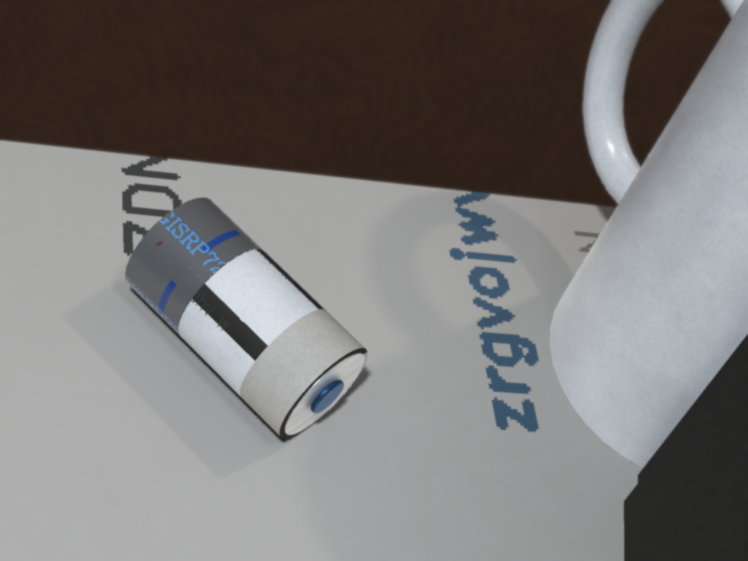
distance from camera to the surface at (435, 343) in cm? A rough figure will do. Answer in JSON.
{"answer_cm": 37}
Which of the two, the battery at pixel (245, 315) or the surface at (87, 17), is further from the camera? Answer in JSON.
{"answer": "surface at (87, 17)"}
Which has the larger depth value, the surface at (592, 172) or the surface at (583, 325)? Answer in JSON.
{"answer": "surface at (592, 172)"}
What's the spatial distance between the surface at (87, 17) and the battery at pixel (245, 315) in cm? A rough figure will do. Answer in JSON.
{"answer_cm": 35}
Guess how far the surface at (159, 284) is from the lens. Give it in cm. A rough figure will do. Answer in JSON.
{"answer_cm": 34}
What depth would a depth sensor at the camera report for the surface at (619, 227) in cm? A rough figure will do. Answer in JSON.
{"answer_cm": 35}
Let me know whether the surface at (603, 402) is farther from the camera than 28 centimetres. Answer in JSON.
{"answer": true}
